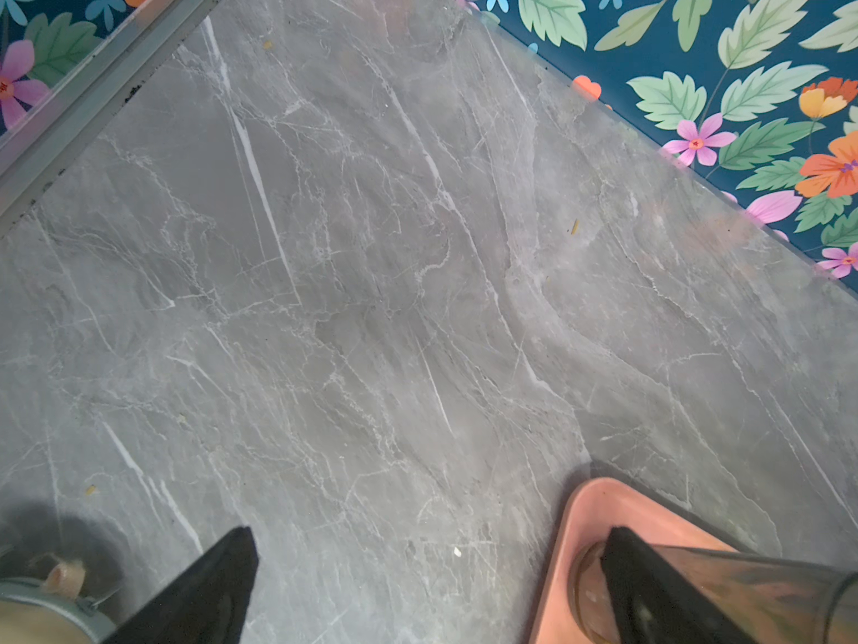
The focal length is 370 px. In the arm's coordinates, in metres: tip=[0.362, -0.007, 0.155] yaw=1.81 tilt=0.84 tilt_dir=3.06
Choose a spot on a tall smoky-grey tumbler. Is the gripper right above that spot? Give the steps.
Tall smoky-grey tumbler: pixel (787, 605)
Spot straight below the gripper: (361, 500)
Offset right in the picture: about 0.141 m
Offset up in the picture: about -0.029 m
Picture right, in the arm's axes = (cos(yaw), sin(yaw)) = (cos(1.81), sin(1.81)) = (-0.237, 0.972)
Picture up, in the arm's axes = (-sin(yaw), cos(yaw)) = (-0.972, -0.237)
Move = offset right * picture right + offset up * picture up = 0.141 * (-0.237, 0.972) + (-0.029) * (-0.972, -0.237) = (-0.005, 0.144) m
New position = tip + move = (0.362, -0.007) + (-0.005, 0.144) = (0.357, 0.137) m
Distance to move = sqrt((-0.005)^2 + 0.144^2) = 0.144 m
Lined up (within 0.02 m)? 0.144 >= 0.02, so no
